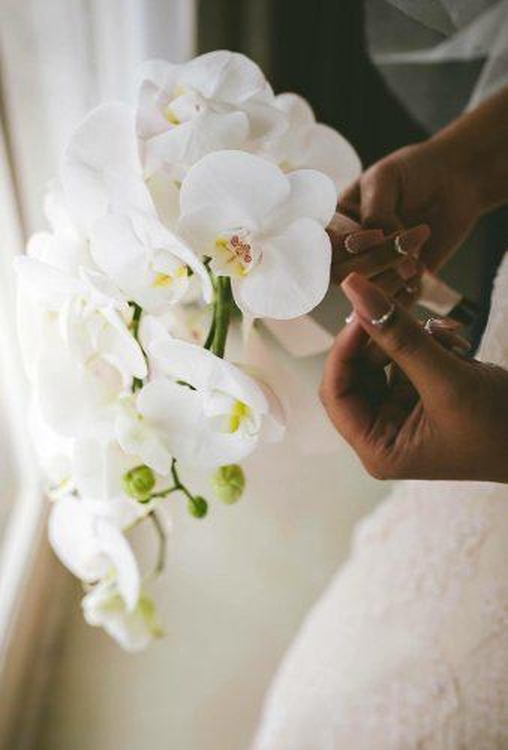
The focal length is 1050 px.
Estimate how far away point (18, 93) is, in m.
0.957
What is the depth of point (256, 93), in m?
0.666
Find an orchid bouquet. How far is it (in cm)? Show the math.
Position in the image: (165, 308)
Opposite edges: (84, 614), (237, 56)
Span in the image = √((237 - 84)² + (614 - 56)²) = 579 px
Actual span ≈ 36.0 cm
Distance from the camera = focal length × actual span / span in the image = 1050 × 36.0 / 579 = 65.3 cm
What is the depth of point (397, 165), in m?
0.800
